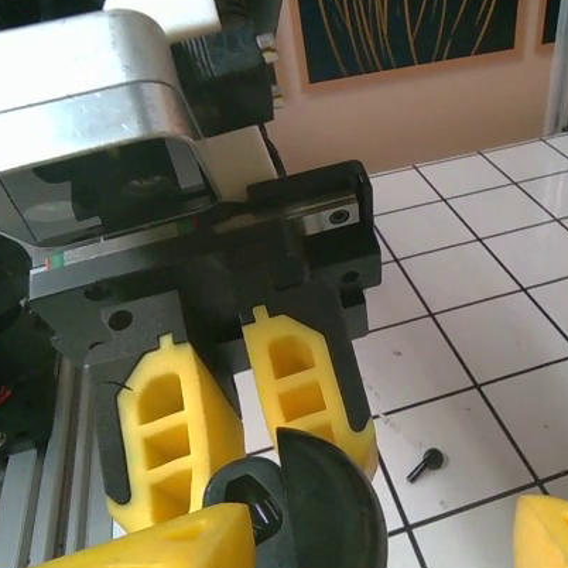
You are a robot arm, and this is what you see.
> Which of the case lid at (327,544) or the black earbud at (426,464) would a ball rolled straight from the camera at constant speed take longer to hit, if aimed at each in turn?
the black earbud
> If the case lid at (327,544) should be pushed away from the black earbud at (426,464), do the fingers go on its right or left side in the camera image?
right
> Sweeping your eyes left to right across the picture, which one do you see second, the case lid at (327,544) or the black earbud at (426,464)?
the black earbud
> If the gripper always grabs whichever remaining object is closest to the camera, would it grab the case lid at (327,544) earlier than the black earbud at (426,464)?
yes
